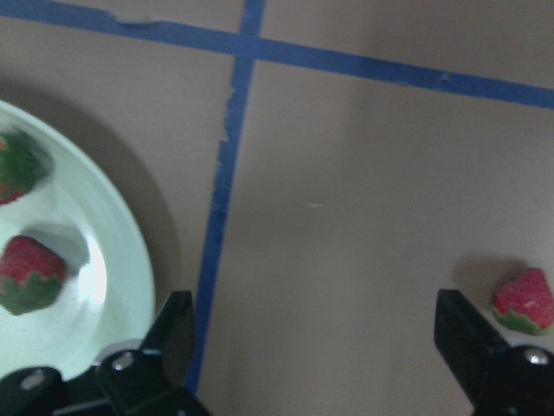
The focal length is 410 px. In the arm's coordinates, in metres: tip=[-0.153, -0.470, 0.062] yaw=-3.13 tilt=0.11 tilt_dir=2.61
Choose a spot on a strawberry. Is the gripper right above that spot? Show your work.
Strawberry: at (31, 269)
Spot straight below the gripper: (295, 245)
Error right in the picture ≈ -0.128 m
Error up in the picture ≈ 0.002 m
Picture right, in the arm's axes = (cos(yaw), sin(yaw)) = (cos(-3.13), sin(-3.13)) = (-1.000, -0.012)
Picture up, in the arm's axes = (-sin(yaw), cos(yaw)) = (0.012, -1.000)
Move = error right · picture right + error up · picture up = -0.128 · (-1.000, -0.012) + 0.002 · (0.012, -1.000) = (0.128, 0.000) m
New position = tip + move = (-0.153, -0.470) + (0.128, 0.000) = (-0.025, -0.470) m
Distance to move = √(0.128² + 0.000²) = 0.128 m
Lined up (within 0.02 m)? 0.128 ≥ 0.02, so no
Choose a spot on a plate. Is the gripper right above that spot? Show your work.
Plate: at (75, 212)
Spot straight below the gripper: (295, 245)
Error right in the picture ≈ -0.110 m
Error up in the picture ≈ 0.026 m
Picture right, in the arm's axes = (cos(yaw), sin(yaw)) = (cos(-3.13), sin(-3.13)) = (-1.000, -0.012)
Picture up, in the arm's axes = (-sin(yaw), cos(yaw)) = (0.012, -1.000)
Move = error right · picture right + error up · picture up = -0.110 · (-1.000, -0.012) + 0.026 · (0.012, -1.000) = (0.110, -0.025) m
New position = tip + move = (-0.153, -0.470) + (0.110, -0.025) = (-0.043, -0.495) m
Distance to move = √(0.110² + (-0.025)²) = 0.113 m
Lined up (within 0.02 m)? 0.113 ≥ 0.02, so no
